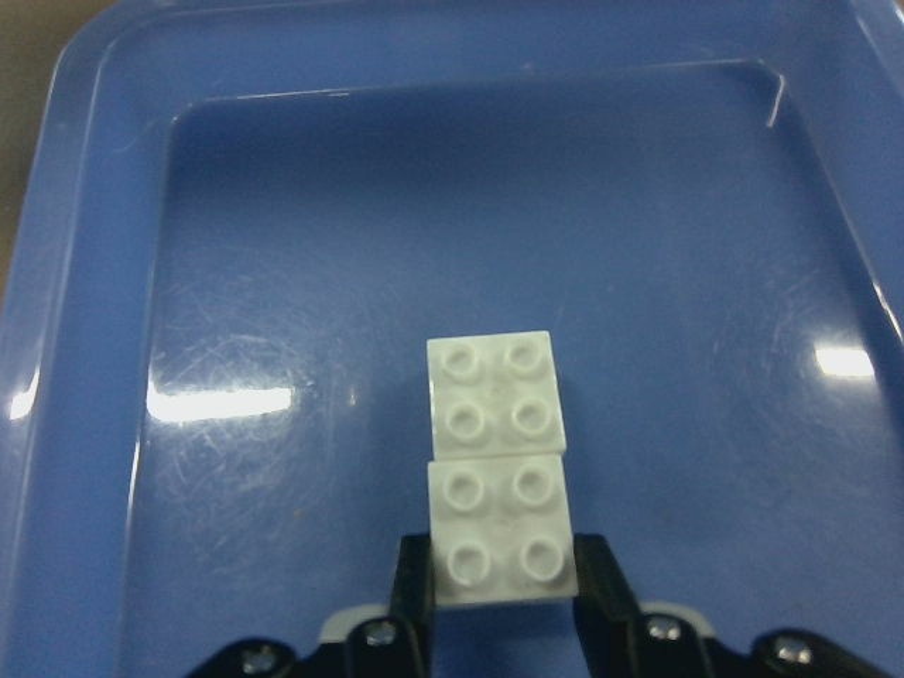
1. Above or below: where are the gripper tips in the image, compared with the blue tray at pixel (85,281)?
below
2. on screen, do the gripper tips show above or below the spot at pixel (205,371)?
below
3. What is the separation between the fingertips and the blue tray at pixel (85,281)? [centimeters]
13.5
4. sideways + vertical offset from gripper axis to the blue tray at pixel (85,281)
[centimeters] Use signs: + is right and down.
-11.2, -7.3
